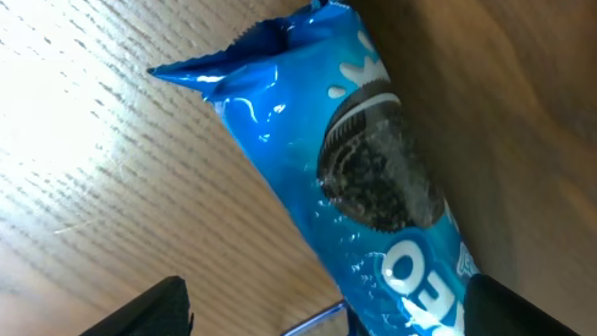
move needed by the fingertips to reach the blue Oreo packet, gripper frame
=> Right: 0.013 m / up: 0.026 m / forward: 0.012 m
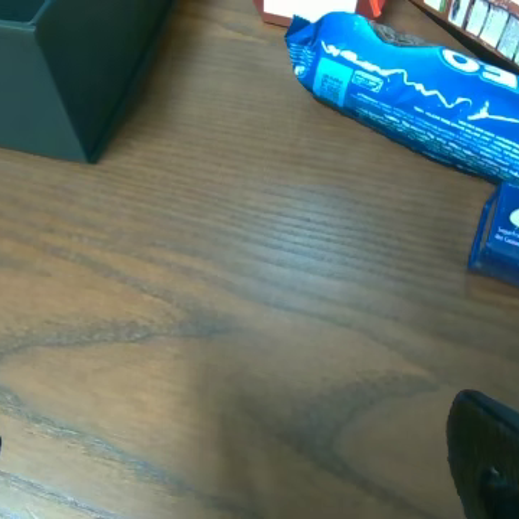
move needed by the fingertips to reach the blue Oreo pack at column 464, row 100, gripper frame
=> Right: 0.108 m / up: 0.050 m / forward: 0.140 m
